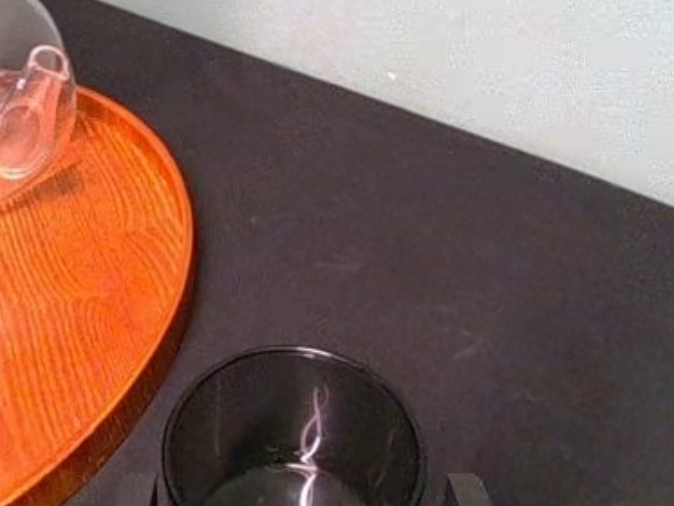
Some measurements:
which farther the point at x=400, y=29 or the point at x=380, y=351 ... The point at x=400, y=29.
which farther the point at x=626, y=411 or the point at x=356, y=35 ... The point at x=356, y=35.
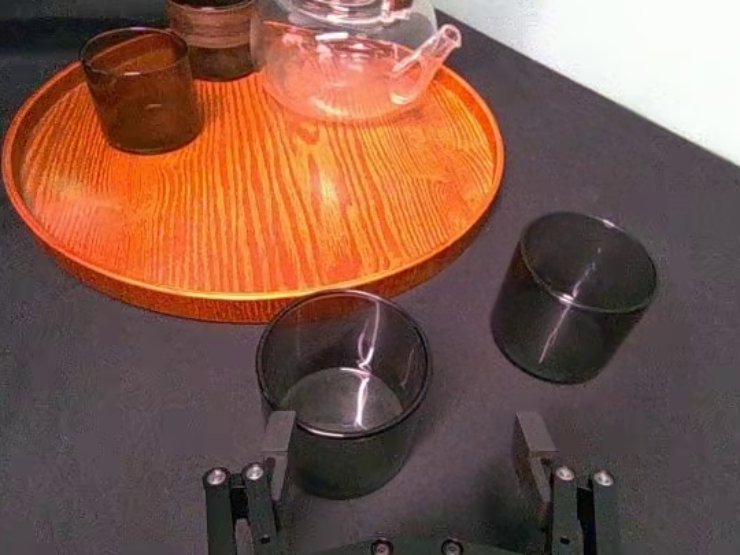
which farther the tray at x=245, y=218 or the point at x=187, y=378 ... The tray at x=245, y=218.
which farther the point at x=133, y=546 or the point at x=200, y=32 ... The point at x=200, y=32.
